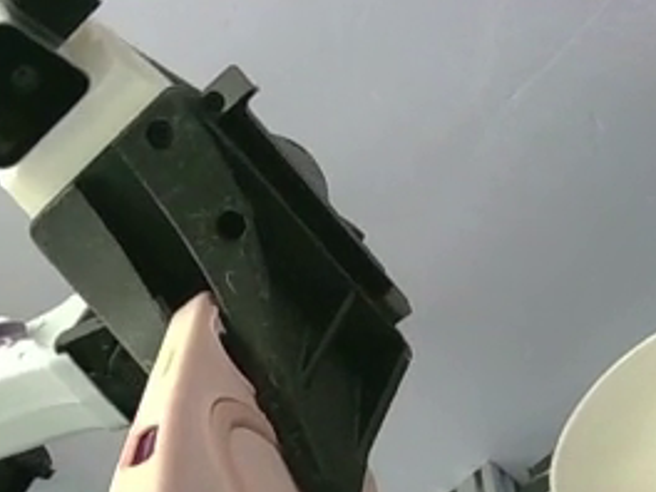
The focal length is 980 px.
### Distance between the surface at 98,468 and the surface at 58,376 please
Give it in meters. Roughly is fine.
0.45

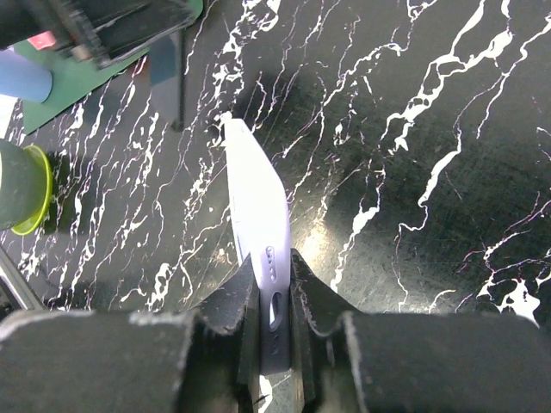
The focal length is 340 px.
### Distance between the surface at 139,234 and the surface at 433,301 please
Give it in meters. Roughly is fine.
0.35

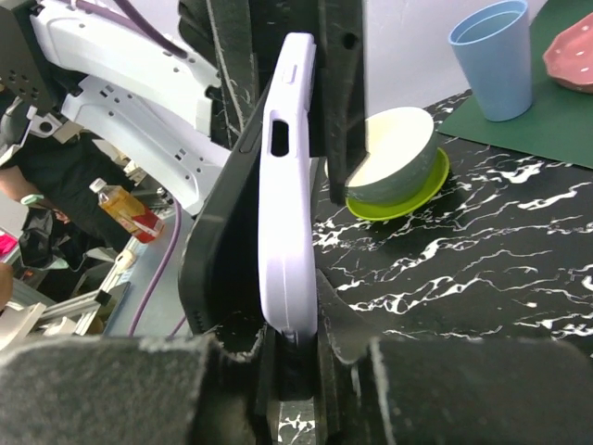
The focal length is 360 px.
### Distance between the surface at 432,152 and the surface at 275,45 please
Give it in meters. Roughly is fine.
0.32

